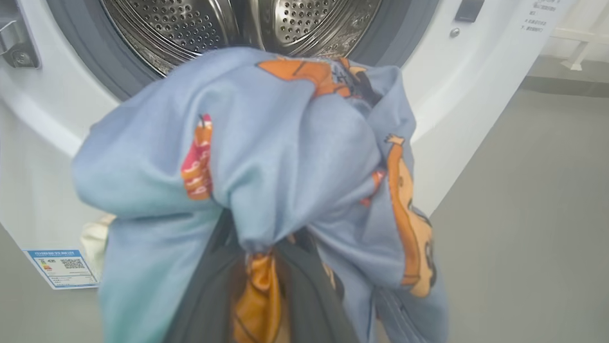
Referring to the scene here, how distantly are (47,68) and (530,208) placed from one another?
3.026 feet

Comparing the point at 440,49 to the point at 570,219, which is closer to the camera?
the point at 440,49

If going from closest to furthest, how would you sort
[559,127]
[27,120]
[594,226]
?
[27,120]
[594,226]
[559,127]

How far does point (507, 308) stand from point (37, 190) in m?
0.716

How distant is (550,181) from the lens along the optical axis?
853mm

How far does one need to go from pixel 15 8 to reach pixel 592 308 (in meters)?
0.914

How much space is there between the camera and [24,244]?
0.361 m

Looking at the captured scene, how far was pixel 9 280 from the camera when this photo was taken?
0.441 m

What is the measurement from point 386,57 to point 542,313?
55.3cm

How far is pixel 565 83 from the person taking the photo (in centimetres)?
124.8

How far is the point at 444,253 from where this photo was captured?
634 mm

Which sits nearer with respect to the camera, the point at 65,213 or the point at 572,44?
the point at 65,213

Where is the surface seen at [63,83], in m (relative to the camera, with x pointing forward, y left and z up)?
(0.246, 0.212, 0.077)

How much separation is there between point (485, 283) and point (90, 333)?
2.133 feet

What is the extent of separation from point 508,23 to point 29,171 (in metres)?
0.483

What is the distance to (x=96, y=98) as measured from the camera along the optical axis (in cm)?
26.4

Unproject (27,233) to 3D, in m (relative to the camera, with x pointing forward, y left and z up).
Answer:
(0.348, 0.339, -0.079)

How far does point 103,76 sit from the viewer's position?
9.89 inches

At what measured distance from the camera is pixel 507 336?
1.781 feet

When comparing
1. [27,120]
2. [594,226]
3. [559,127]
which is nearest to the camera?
[27,120]

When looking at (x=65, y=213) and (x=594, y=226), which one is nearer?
(x=65, y=213)

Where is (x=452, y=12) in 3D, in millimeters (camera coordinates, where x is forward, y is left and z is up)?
(287, -135, 145)

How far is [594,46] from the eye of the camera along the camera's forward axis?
1.284m
